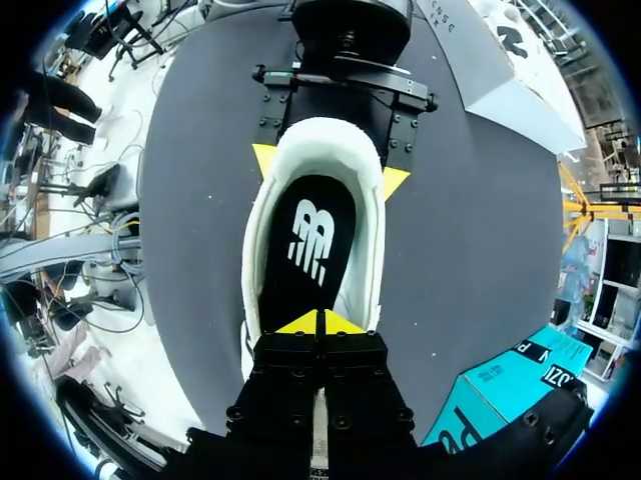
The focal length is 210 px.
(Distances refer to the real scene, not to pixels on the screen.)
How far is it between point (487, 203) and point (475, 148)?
0.069 meters

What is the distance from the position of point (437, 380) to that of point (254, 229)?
29.8 centimetres

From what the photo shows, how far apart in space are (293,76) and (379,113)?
0.098 m

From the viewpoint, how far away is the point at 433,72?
0.185m

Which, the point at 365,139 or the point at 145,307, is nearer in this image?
the point at 365,139

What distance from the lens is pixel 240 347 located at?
0.198 metres

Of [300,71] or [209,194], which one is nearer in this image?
[300,71]

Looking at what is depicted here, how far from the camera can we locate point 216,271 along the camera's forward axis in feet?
0.631

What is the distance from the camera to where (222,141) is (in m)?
0.185

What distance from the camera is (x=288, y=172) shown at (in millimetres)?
105

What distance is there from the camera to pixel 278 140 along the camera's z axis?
0.487 feet

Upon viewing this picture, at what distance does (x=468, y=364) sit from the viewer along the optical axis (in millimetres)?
209

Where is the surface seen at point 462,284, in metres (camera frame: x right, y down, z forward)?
(0.161, 0.056, 0.200)

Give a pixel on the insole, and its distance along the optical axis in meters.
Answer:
[305, 251], 0.152 meters

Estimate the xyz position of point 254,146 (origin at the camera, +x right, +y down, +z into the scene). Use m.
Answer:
(-0.053, -0.070, 0.150)

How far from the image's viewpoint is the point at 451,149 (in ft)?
0.628

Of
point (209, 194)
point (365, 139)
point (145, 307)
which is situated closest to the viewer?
point (365, 139)

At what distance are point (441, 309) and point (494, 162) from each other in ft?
0.649
